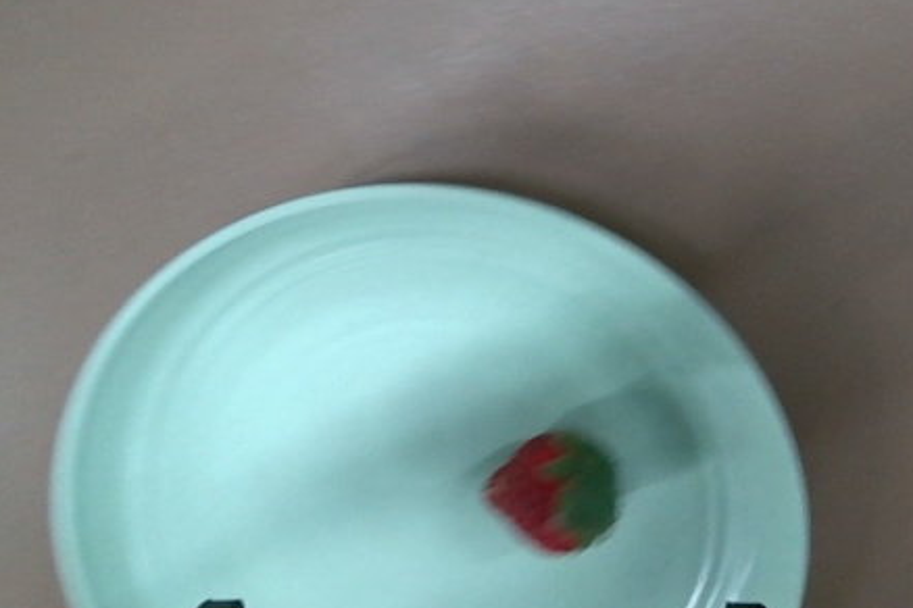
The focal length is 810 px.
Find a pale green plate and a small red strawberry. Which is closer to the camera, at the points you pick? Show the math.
Pale green plate: pixel (292, 415), depth: about 22.5 cm
Small red strawberry: pixel (557, 484), depth: about 20.2 cm
Depths: 20.2 < 22.5
Answer: small red strawberry
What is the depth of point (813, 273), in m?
0.213
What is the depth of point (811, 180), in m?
0.207
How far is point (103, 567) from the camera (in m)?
0.223
